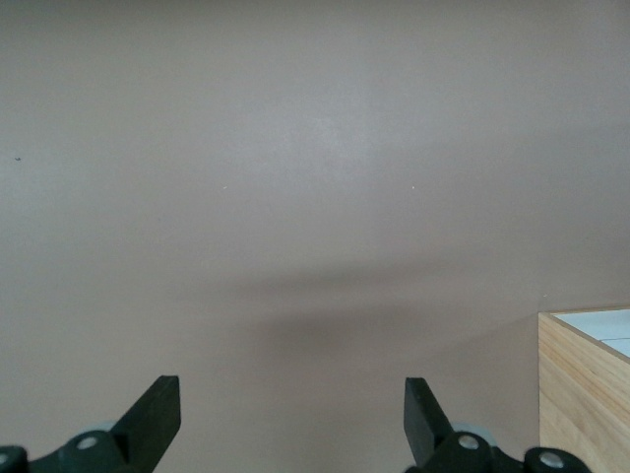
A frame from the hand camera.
(1) Check if the oak-coloured box seen at <585, 383> is closer to camera than pixel <546, 376>. Reply YES or NO.
Solution: YES.
(2) For this image, is pixel <457, 288> less than 80 cm away from the camera? Reply YES or NO.
Solution: YES.
(3) Compute the depth of pixel <302, 146> in camera coordinates.
Solution: 53.7 cm.
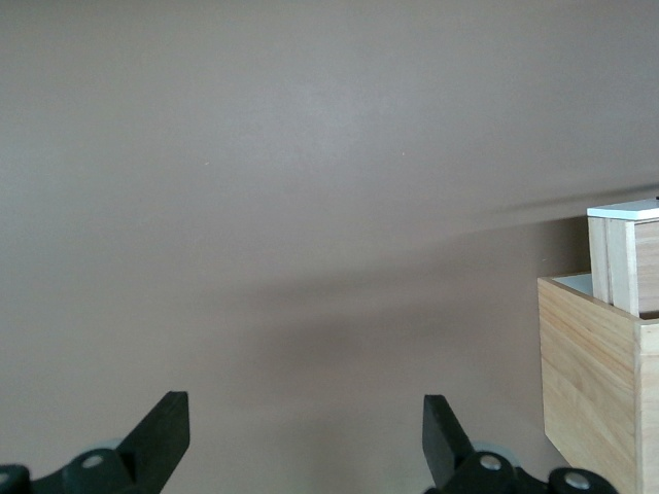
(4) Check if pixel <20, 77> is closer to camera than the drawer seen at <618, 258>. Reply YES or NO.
Solution: NO.
(5) For this image, is pixel <162, 385> less than 100 cm away from the camera? Reply YES or NO.
Solution: YES.
(6) Compute the depth of pixel <54, 454> in camera coordinates.
Solution: 63.0 cm.
